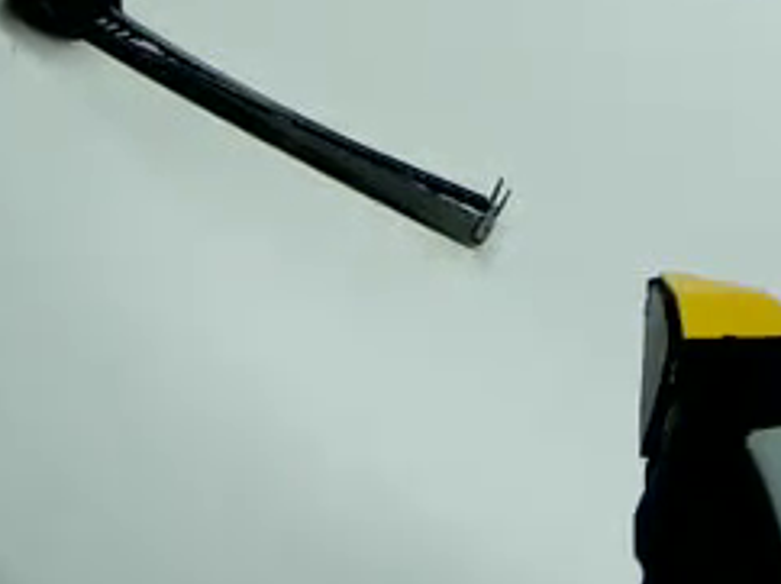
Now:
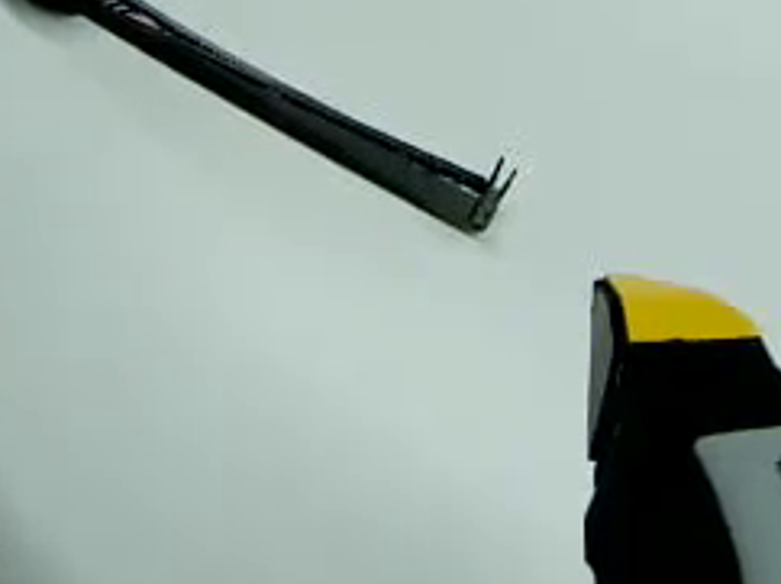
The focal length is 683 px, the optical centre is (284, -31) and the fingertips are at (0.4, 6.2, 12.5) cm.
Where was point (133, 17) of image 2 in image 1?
[136, 43]
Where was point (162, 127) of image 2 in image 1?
[166, 150]
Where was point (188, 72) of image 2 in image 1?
[194, 97]
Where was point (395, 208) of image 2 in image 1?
[399, 227]
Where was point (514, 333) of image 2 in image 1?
[510, 354]
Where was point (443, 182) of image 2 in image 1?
[446, 201]
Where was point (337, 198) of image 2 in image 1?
[340, 219]
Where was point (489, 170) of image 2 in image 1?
[489, 189]
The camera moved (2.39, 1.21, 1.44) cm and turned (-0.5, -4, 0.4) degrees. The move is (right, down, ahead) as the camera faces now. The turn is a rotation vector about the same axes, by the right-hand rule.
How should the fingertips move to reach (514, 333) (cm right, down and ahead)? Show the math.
In image 1: (510, 354)
Lens distortion: too large to triangulate
Depth by eye ≈ 19.0 cm
Right of the camera ≈ 7.4 cm
Down from the camera ≈ 11.8 cm
Offset = (right, down, depth) - fingertips = (7.4, 11.8, 19.0) - (0.4, 6.2, 12.5) = (7.0, 5.6, 6.5) cm
Between the fingers? no
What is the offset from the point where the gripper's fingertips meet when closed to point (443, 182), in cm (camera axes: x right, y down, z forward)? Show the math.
In image 1: (446, 201)
Lens distortion: large, but it mostly cancels out here
Corrected for the turn = (446, 201) rotated by (0.5, 4, -0.4) degrees = (498, 197)
Shift in x = 498 - 443 = 55 px
Pixels from centre = 498 - 284 = 214 px
Depth = (focal length · move right - pixels from centre · move ahead) / shift = (683 · 2.39 - 214 · 1.44) / 55 = (1632.37 - 308.16) / 55 = 1324.21 / 55 = 24.1 cm
Right of the camera ≈ 5.9 cm
Down from the camera ≈ 7.9 cm
Offset = (right, down, depth) - fingertips = (5.9, 7.9, 24.1) - (0.4, 6.2, 12.5) = (5.5, 1.7, 11.6) cm
Between the fingers? no
